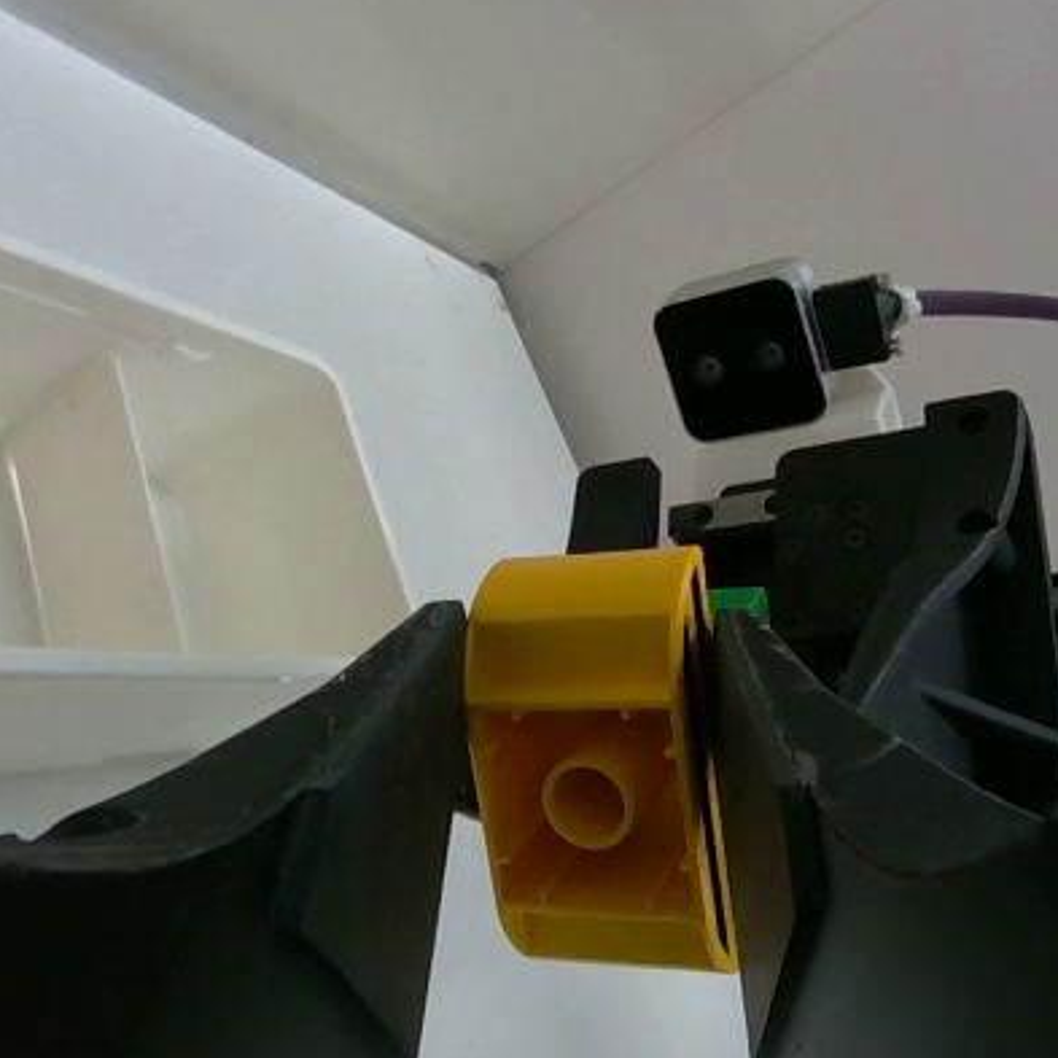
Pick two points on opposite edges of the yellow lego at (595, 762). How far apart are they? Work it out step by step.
True size ≈ 5.7 cm
Edge pixels: (579, 554), (611, 962)
Size in the image = sqrt((611 - 579)^2 + (962 - 554)^2) = 409 px
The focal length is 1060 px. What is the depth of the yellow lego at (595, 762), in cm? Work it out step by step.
Distance from the camera = focal length * true size / size in the image = 1060 * 5.7 / 409 = 14.8 cm
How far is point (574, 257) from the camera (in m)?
0.94
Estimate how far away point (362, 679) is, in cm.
11.1
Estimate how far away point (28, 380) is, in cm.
35.9
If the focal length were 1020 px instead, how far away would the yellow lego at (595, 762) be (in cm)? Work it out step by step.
Distance from the camera = focal length * true size / size in the image = 1020 * 5.7 / 409 = 14.2 cm
